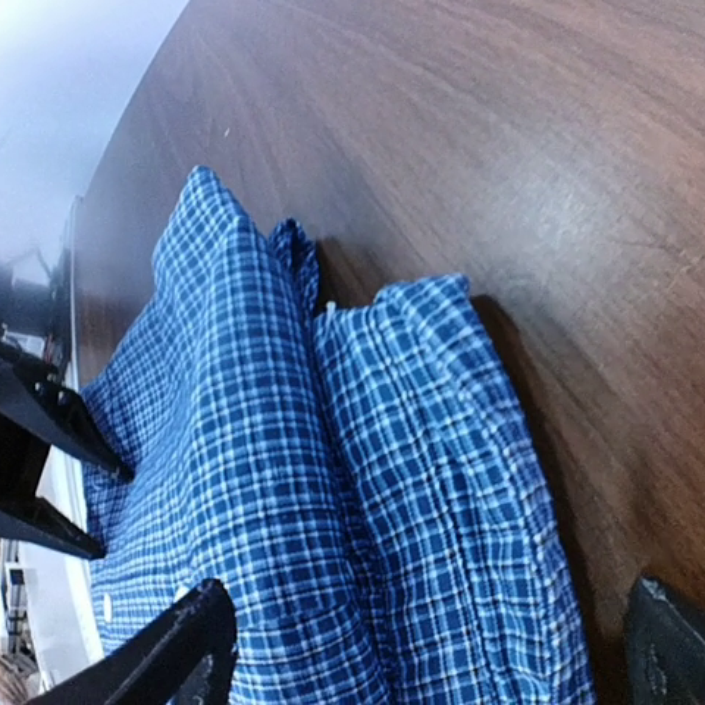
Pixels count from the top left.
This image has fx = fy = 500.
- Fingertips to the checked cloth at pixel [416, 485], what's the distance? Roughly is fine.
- 4 cm.
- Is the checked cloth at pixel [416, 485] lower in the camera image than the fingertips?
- No.
